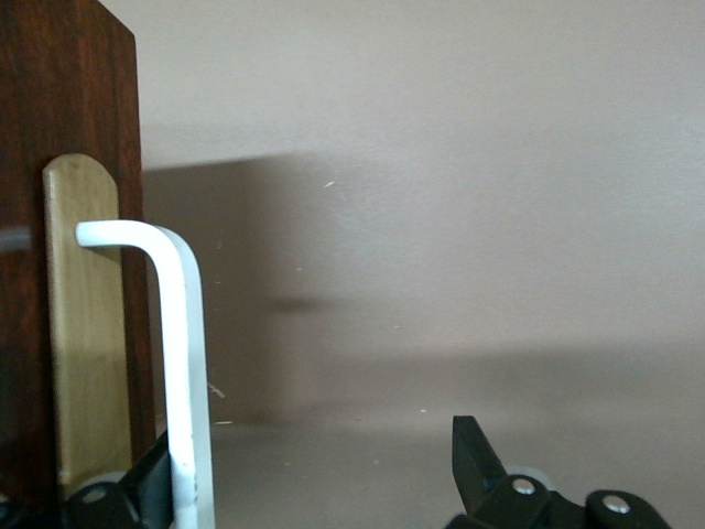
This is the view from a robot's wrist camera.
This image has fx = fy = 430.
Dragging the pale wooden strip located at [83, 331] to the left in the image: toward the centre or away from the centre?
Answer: Away from the centre.
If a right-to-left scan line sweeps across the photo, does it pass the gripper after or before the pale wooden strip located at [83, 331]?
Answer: Before.
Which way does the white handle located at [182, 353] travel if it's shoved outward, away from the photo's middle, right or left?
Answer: Left.
